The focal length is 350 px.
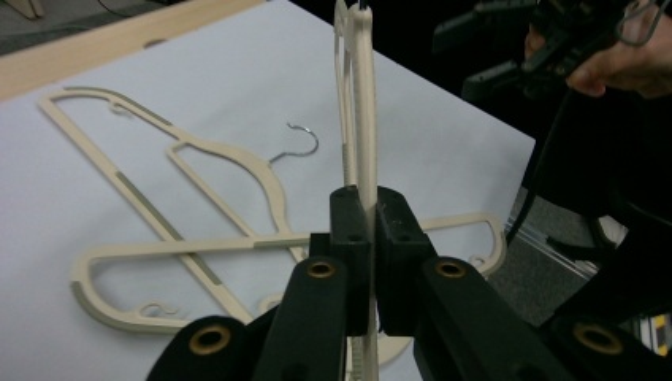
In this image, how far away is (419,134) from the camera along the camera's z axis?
1.550 ft

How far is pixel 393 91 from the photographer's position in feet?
1.705

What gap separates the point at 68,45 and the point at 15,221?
285mm

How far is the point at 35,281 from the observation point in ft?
0.839

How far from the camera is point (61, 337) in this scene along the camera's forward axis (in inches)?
9.40

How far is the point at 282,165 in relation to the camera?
0.382 m

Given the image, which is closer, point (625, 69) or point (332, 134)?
point (625, 69)

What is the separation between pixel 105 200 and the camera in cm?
30.7

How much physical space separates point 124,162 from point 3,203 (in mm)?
94

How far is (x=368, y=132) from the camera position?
0.093 metres

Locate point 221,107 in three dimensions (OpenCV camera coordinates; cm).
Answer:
(-13.9, -10.1, 41.4)

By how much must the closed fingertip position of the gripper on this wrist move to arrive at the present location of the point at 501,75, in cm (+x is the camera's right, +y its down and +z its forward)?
(11.7, -9.6, 14.9)

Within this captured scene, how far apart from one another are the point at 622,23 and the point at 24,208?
498 millimetres

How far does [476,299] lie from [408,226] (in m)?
0.027

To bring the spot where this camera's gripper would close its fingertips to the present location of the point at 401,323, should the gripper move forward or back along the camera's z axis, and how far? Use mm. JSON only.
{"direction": "back", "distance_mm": 32}

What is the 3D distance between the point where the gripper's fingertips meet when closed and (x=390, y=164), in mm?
320

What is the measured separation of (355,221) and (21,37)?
178.2cm

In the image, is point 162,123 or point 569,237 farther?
point 569,237

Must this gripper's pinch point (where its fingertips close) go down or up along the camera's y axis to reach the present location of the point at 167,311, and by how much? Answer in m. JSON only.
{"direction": "down", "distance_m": 0.086}

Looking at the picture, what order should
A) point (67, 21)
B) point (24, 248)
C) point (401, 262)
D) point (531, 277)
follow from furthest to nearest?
point (67, 21) > point (531, 277) > point (24, 248) > point (401, 262)

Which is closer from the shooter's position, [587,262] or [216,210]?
[216,210]

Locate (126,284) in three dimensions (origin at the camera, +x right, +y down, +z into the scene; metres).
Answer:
(-0.166, 0.074, 0.270)

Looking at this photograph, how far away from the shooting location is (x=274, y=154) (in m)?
0.389

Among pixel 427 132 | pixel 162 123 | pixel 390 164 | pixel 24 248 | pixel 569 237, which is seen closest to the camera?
pixel 24 248

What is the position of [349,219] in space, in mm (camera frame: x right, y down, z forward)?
(3, 7, 89)

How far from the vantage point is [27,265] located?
26.1cm

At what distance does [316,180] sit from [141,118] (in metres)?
0.202
